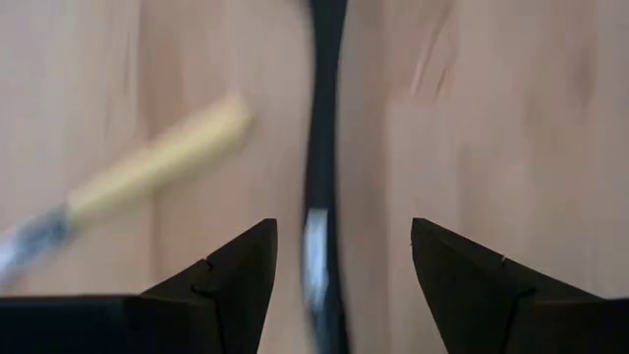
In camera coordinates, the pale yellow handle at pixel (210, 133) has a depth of 17.2 centimeters.
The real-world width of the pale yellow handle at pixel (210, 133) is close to 2.1 centimeters.
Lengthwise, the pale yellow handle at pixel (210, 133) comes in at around 11.5 centimeters.
